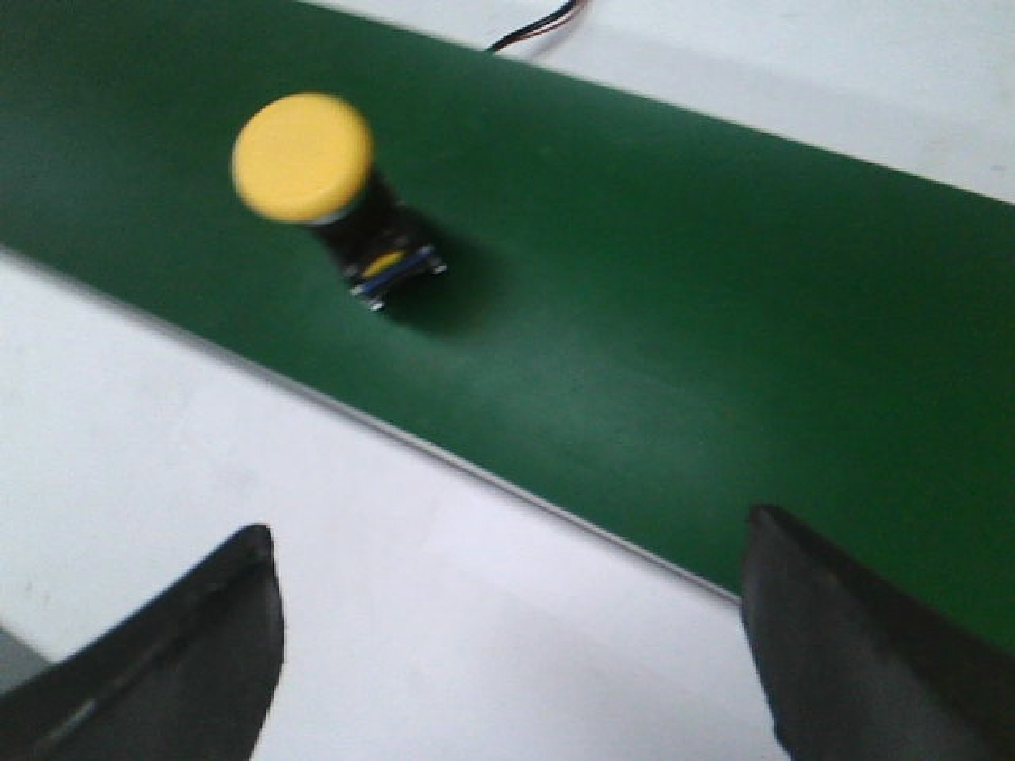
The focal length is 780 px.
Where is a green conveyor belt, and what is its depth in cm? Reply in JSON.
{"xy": [695, 317], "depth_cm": 25.4}
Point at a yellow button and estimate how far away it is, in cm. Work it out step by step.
Position in the image: (305, 149)
Endpoints: (233, 156), (371, 156)
Apparent span = 371 - 233 = 138 px
True span ≈ 3.6 cm
Depth = focal length * true span / apparent span = 780 * 3.6 / 138 = 20.3 cm
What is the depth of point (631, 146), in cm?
27.4
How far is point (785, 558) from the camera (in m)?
0.099
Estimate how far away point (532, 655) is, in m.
0.298
